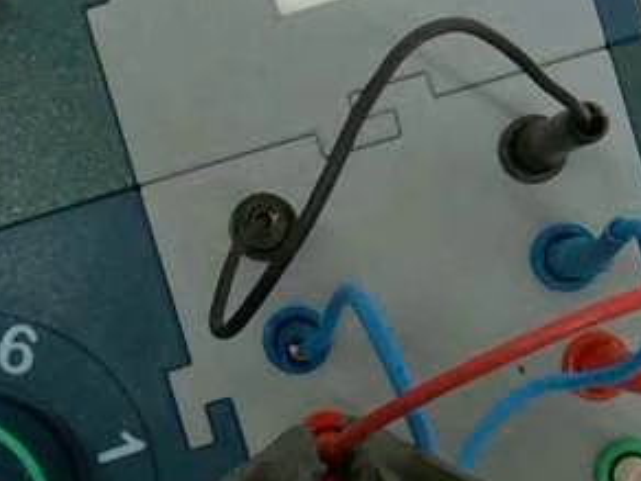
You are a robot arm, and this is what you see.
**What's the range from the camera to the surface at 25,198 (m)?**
about 0.182 m

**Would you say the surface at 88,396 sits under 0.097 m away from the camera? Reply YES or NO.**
NO

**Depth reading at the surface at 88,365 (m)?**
about 0.181 m

